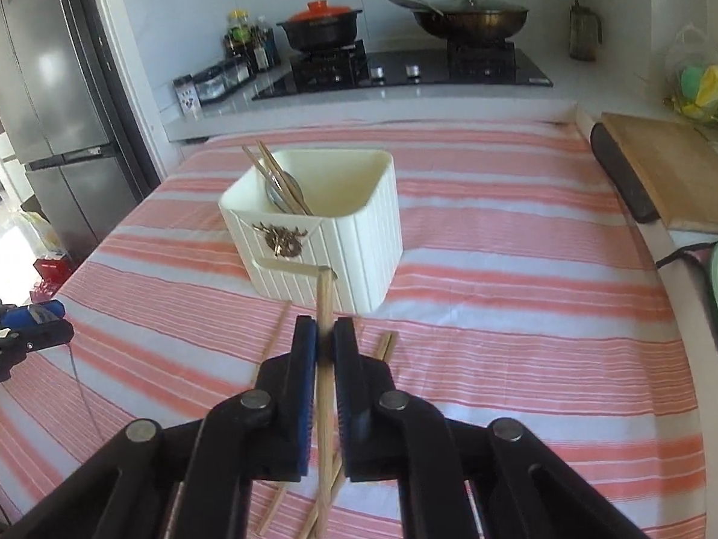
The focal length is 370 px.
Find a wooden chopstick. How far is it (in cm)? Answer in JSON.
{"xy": [306, 538], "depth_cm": 20.2}
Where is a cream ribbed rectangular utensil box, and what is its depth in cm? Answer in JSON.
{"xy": [353, 233], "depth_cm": 31.1}
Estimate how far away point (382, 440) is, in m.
0.07
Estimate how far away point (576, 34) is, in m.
0.83
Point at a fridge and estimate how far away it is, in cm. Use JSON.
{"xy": [75, 198], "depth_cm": 124.4}
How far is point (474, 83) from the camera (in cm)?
73.2
